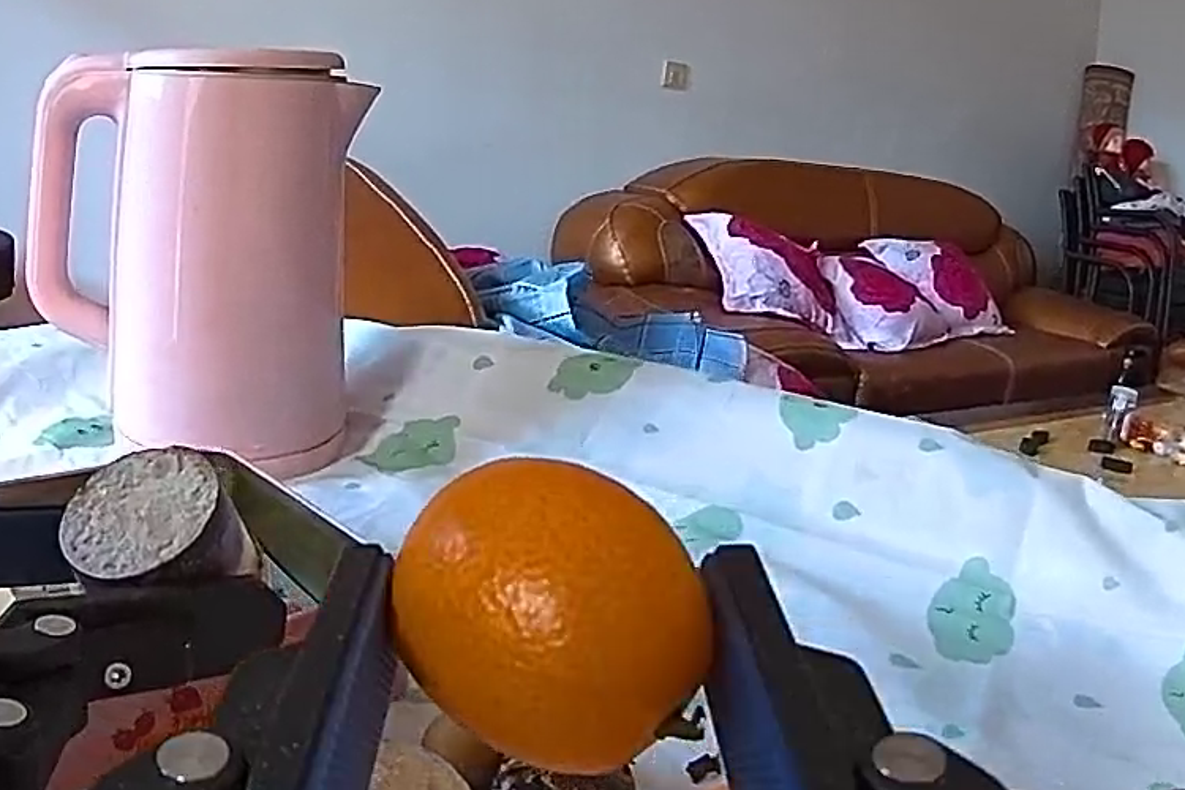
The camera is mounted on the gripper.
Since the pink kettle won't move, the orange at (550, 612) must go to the left in the image to meet it.
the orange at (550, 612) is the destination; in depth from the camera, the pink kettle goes closer
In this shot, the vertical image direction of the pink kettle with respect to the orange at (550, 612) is up.
